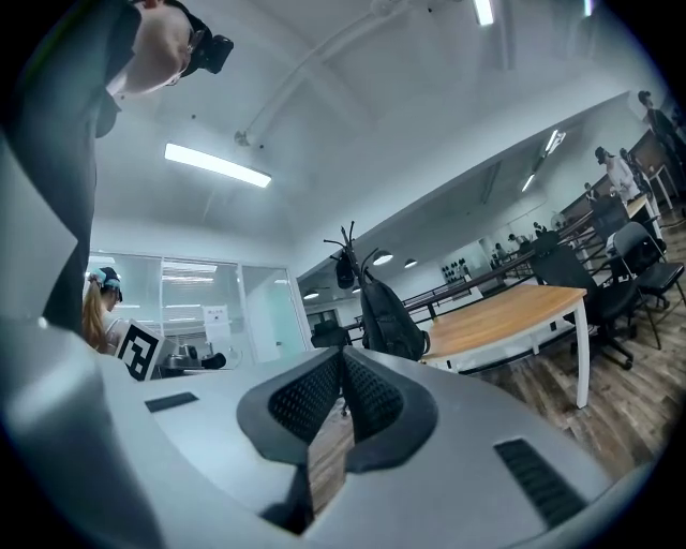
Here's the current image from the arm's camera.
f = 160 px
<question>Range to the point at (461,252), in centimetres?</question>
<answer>It's 509.2 cm away.</answer>
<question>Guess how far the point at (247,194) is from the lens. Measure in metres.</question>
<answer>About 2.233 m.</answer>
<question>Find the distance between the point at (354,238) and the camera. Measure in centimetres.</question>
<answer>223.9 cm from the camera.</answer>
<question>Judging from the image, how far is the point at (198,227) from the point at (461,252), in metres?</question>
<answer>It's about 7.073 m.</answer>
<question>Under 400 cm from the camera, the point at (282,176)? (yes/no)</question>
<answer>Yes.</answer>
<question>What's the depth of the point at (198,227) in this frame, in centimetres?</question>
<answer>Around 184.3 cm.</answer>
